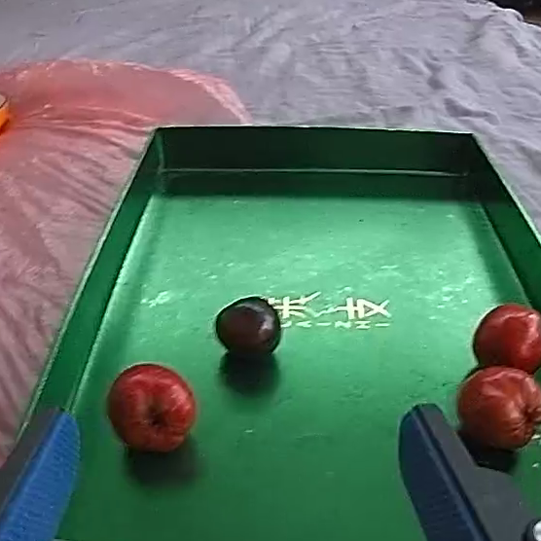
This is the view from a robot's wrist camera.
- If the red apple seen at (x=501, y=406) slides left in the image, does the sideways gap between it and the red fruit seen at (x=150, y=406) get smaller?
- Yes
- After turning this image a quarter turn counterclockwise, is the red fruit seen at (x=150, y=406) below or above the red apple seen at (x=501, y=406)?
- Below
